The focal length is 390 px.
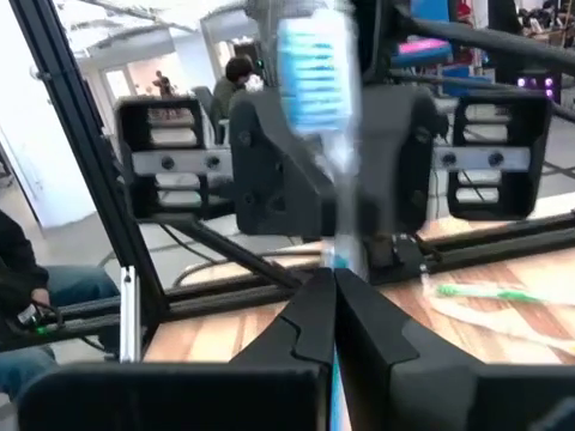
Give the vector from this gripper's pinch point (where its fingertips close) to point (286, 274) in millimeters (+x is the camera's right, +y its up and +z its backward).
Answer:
(-13, -72, -484)

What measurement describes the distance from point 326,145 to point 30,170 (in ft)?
14.718

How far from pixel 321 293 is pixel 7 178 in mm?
5026

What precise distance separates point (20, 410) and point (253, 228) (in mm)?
127

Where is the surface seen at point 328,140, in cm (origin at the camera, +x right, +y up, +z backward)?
(1.1, 1.9, -10.0)

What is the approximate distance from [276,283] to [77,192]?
3.986 m

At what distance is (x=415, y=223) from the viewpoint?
157 millimetres

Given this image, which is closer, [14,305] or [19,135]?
[14,305]

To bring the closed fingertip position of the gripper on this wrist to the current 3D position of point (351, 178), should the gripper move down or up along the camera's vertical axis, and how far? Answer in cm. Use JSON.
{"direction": "up", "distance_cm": 2.8}

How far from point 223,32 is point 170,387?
5.116 m

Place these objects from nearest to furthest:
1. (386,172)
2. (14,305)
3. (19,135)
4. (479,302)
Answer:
(386,172), (479,302), (14,305), (19,135)

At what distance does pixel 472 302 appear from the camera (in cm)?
50.0

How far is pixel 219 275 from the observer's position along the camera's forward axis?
27.17 inches

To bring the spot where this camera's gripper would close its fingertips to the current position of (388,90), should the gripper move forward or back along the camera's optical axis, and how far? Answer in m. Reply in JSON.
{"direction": "forward", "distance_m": 0.035}

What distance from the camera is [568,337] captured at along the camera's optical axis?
415mm

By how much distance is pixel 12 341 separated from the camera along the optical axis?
620 millimetres

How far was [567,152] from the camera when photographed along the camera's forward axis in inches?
130.70

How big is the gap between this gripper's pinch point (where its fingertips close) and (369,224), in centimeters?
2.4

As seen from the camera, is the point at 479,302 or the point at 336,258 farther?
the point at 479,302

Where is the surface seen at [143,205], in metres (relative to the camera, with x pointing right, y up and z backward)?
(-0.066, 0.005, -0.180)

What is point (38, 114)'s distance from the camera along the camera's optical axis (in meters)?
3.669

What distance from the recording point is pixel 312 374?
0.117 feet

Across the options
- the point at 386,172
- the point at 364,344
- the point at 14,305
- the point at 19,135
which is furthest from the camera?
the point at 19,135

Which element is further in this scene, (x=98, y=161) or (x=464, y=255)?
(x=464, y=255)

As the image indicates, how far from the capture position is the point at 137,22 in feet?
14.636

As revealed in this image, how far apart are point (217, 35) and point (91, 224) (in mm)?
2601

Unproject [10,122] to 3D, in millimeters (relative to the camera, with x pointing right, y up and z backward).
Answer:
(-2582, 865, -3638)
